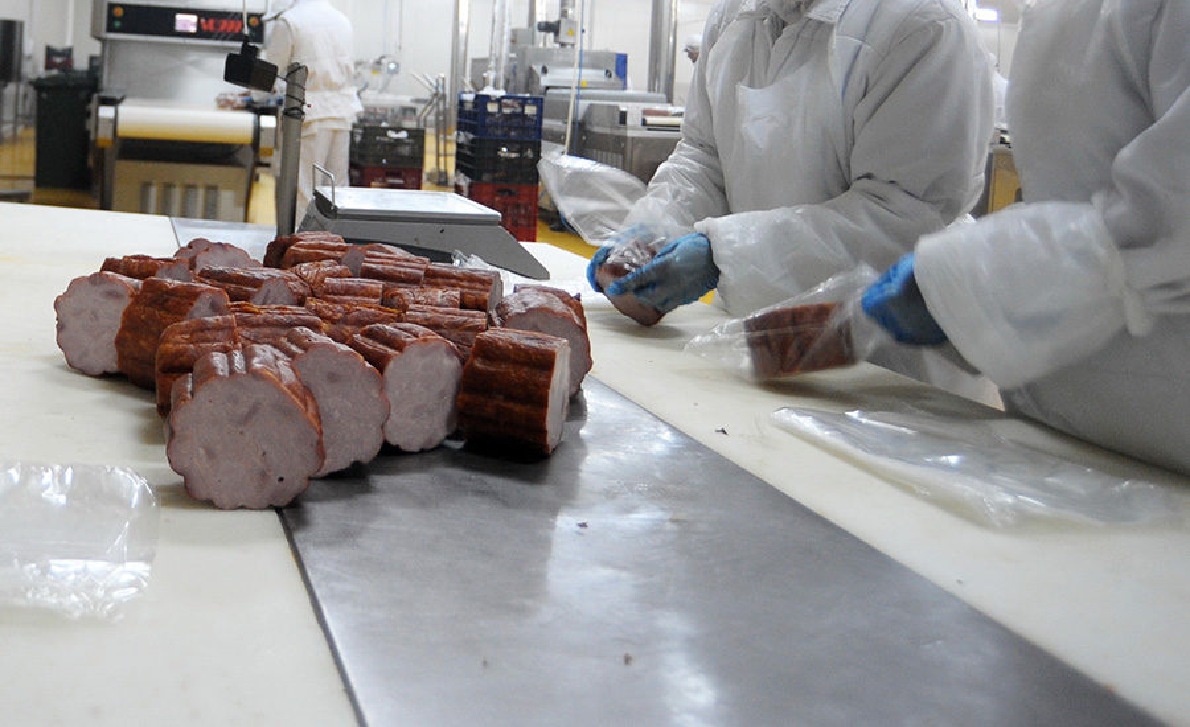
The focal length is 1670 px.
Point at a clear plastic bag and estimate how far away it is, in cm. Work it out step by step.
Location: (979, 463)
Opposite edges: (776, 411), (1177, 518)
Size in the image = √((1177 - 776)² + (518 - 411)²) = 415 px
True size ≈ 30.7 cm
Distance = focal length × true size / size in the image = 1670 × 30.7 / 415 = 123.5 cm
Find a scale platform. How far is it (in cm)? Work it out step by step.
Location: (419, 224)
Opposite edges: (311, 200), (549, 274)
Size in the image = √((549 - 311)² + (274 - 200)²) = 249 px
True size ≈ 29.3 cm
Distance = focal length × true size / size in the image = 1670 × 29.3 / 249 = 196.5 cm
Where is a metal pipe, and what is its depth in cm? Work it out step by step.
Location: (290, 150)
Opposite edges: (283, 235), (296, 64)
Size in the image = √((296 - 283)² + (235 - 64)²) = 171 px
True size ≈ 20.1 cm
Distance = focal length × true size / size in the image = 1670 × 20.1 / 171 = 196.3 cm
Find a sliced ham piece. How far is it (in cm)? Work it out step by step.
Location: (243, 430)
Opposite edges: (221, 353), (267, 506)
Size in the image = √((267 - 221)² + (506 - 353)²) = 160 px
True size ≈ 10.2 cm
Distance = focal length × true size / size in the image = 1670 × 10.2 / 160 = 106.5 cm
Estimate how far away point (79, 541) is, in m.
0.98
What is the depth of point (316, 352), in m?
1.13
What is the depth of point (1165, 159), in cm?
120.3
